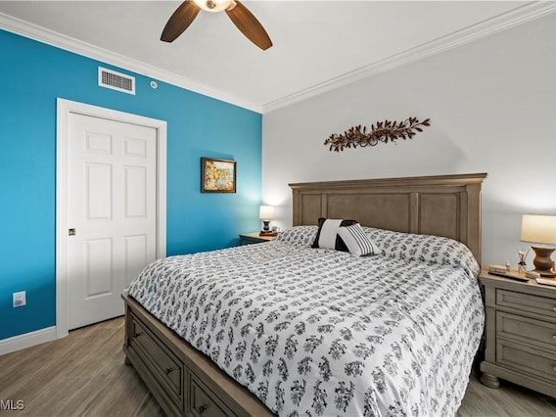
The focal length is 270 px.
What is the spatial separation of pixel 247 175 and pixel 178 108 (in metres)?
1.30

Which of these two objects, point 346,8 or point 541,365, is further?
point 346,8

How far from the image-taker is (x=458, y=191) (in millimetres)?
2365

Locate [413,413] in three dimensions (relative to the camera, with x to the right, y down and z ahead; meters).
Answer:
(0.41, 0.63, 0.84)

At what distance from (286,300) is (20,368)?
2.19 meters

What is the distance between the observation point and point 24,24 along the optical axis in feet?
7.01

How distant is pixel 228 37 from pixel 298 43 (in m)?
0.63

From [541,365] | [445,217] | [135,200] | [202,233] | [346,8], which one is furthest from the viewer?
[202,233]

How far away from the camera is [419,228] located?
2569 millimetres

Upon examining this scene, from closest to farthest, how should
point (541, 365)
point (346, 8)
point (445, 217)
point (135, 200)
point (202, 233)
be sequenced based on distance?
point (541, 365)
point (346, 8)
point (445, 217)
point (135, 200)
point (202, 233)

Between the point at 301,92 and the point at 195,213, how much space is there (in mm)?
2093

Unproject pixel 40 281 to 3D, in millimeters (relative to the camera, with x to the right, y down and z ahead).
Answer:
(-2056, 630, 2266)

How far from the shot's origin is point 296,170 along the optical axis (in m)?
3.74

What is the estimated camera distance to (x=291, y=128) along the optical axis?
3790mm

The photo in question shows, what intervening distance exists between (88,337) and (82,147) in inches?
69.1

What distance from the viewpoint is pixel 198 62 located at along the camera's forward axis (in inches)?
109

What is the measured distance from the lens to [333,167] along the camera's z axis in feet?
10.9

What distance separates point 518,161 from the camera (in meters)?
2.17

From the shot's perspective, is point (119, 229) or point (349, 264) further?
point (119, 229)

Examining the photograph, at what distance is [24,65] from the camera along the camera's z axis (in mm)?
2175

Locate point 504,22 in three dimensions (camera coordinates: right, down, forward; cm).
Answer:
(178, -147, 218)

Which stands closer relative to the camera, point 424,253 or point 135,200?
point 424,253

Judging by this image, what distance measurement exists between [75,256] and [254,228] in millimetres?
2254
